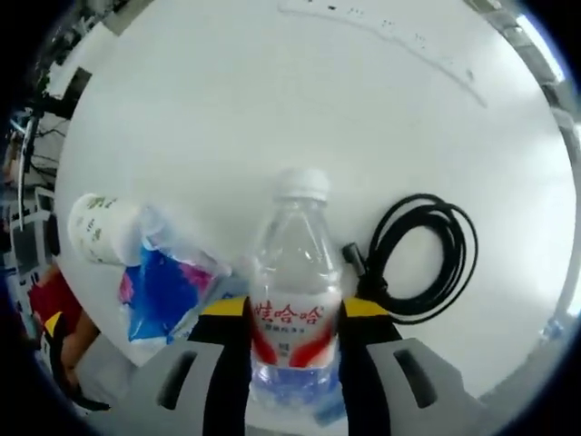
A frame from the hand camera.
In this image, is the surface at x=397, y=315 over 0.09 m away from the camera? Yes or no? Yes
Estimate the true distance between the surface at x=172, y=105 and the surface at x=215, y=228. The vector from the surface at x=172, y=105 to the surface at x=215, y=228 has a length of 0.130 m.
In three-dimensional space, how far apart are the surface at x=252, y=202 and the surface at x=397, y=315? The segment joining the surface at x=252, y=202 and the surface at x=397, y=315 has a length of 0.156 m.
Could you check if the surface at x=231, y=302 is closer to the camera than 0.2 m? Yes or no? Yes
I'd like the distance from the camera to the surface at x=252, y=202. From the viewpoint of this photo, the surface at x=252, y=202 is 0.139 m away.
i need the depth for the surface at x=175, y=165 The depth of the surface at x=175, y=165 is 0.141 m.
